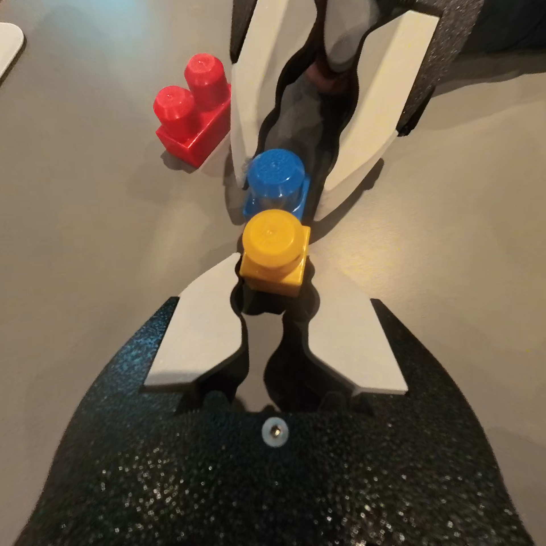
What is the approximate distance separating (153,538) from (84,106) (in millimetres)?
287

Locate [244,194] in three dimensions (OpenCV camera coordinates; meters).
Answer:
(-0.021, -0.058, 0.168)

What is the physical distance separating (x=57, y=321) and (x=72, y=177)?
112 mm

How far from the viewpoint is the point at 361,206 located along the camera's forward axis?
0.16 m

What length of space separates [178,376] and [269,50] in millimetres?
138

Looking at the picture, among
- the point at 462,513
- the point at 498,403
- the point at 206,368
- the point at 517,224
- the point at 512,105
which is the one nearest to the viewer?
the point at 462,513

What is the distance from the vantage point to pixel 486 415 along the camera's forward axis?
123 mm

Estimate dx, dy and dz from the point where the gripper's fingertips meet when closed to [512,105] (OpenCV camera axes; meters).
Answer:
(0.180, -0.117, 0.029)

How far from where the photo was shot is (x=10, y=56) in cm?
21.6

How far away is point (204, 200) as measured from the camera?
169 mm

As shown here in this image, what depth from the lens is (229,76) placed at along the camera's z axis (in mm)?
199

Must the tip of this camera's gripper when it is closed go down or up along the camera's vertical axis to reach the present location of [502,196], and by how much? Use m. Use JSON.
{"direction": "up", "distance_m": 0.043}

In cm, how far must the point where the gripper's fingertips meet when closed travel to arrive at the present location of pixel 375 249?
6.8

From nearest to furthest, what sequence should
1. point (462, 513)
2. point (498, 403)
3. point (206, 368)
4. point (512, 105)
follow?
point (462, 513) → point (206, 368) → point (498, 403) → point (512, 105)

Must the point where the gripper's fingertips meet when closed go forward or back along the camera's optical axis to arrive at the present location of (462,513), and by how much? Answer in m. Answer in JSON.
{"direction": "back", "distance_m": 0.104}

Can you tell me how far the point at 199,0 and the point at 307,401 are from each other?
368 millimetres

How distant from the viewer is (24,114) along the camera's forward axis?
0.20 meters

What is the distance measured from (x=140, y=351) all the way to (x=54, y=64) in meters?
0.31

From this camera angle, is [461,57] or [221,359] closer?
[221,359]

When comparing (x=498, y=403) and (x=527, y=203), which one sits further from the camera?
(x=527, y=203)

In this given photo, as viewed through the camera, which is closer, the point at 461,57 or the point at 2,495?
the point at 2,495

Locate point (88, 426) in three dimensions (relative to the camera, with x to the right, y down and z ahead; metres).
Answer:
(-0.043, 0.036, 0.054)

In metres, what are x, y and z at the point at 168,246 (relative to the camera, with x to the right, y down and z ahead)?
(-0.073, -0.018, 0.161)

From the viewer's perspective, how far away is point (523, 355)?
12.9cm

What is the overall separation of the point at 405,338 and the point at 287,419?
49mm

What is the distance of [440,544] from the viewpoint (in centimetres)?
3.7

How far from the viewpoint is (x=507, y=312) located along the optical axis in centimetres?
13.6
